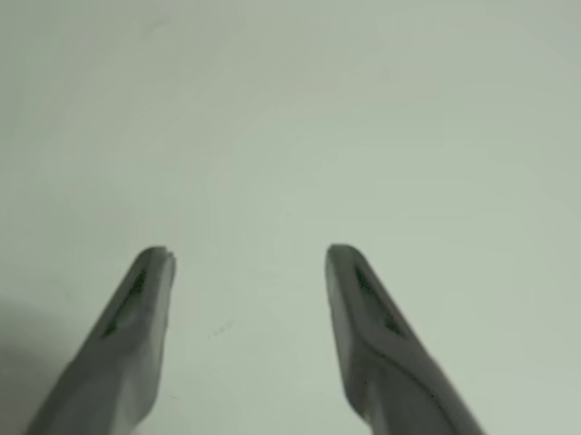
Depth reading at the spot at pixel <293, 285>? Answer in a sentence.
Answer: Relative to the camera, the spot at pixel <293, 285> sits at a depth of 72.2 centimetres.
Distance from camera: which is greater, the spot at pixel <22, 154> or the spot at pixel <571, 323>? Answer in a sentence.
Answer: Of the spot at pixel <22, 154> and the spot at pixel <571, 323>, the more distant from the viewpoint is the spot at pixel <571, 323>.
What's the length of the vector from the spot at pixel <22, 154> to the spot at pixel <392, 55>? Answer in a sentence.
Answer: The distance from the spot at pixel <22, 154> to the spot at pixel <392, 55> is 43.6 centimetres.
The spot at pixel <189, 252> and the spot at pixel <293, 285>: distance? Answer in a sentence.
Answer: The spot at pixel <293, 285> lies at a distance from the spot at pixel <189, 252> of about 14.5 centimetres.
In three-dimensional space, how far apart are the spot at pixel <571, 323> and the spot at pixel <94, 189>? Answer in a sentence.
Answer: The distance from the spot at pixel <571, 323> to the spot at pixel <94, 189> is 64.4 centimetres.
